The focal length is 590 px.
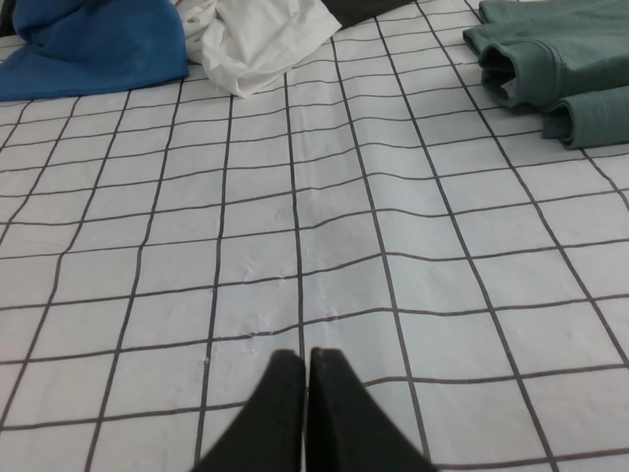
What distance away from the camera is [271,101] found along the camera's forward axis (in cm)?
49.3

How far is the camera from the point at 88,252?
0.36 m

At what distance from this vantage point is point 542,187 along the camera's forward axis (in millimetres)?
367

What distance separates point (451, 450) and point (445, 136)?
243mm

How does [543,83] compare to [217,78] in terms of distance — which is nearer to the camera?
[543,83]

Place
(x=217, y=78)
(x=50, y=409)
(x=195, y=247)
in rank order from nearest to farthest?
(x=50, y=409) < (x=195, y=247) < (x=217, y=78)

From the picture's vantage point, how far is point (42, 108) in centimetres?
52.9

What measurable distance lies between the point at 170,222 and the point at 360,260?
13.0cm

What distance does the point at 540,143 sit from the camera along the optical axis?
1.324 ft

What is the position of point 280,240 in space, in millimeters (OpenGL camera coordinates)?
(-20, -3, -353)

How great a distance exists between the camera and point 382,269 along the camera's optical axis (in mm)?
321

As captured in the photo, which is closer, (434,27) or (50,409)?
(50,409)

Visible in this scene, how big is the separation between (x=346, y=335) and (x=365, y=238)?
0.07 meters

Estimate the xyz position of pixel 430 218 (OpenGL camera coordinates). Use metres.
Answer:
(0.069, 0.010, -0.354)

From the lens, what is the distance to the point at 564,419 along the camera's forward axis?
0.25 metres

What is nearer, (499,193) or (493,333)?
(493,333)

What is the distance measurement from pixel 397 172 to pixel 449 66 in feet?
0.53

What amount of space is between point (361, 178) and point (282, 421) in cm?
31.2

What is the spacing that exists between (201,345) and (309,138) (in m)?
0.20

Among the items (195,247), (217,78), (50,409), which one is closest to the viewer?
(50,409)

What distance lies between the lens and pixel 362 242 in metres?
0.34

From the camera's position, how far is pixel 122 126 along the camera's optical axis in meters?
0.49

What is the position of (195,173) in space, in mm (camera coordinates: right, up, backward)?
(-85, 45, -421)
